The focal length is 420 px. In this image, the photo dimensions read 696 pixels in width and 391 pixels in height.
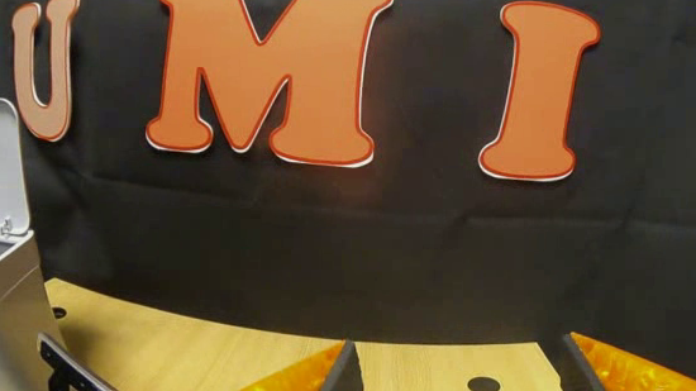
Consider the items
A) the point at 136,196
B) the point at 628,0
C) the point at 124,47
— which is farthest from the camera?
the point at 136,196

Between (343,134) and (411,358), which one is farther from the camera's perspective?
(411,358)

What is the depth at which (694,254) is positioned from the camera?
525 millimetres

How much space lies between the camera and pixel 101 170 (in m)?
0.611

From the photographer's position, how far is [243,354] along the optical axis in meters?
0.639

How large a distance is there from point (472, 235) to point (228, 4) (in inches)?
20.93

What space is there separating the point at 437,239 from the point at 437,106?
0.224 metres

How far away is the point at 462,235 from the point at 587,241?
21.6 cm

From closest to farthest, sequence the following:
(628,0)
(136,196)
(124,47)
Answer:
(628,0), (124,47), (136,196)

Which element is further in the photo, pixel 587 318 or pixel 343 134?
pixel 587 318

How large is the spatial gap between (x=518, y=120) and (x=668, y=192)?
1.044 feet

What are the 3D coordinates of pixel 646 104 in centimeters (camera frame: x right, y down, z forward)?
(45.8, -16.0, 49.0)

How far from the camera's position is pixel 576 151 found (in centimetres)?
52.4

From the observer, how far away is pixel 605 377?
0.095m

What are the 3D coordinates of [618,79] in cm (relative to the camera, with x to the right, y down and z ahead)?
(39.9, -19.9, 48.4)

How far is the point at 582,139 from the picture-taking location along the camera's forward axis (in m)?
0.518

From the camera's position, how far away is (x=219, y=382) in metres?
0.556

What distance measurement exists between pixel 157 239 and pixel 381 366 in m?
0.447

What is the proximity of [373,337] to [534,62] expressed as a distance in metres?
0.578

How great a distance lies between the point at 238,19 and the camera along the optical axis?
509 millimetres

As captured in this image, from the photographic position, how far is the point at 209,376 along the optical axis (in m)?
0.566

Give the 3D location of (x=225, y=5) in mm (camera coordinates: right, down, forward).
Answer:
(-191, -297, 505)

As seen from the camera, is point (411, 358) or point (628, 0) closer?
point (628, 0)
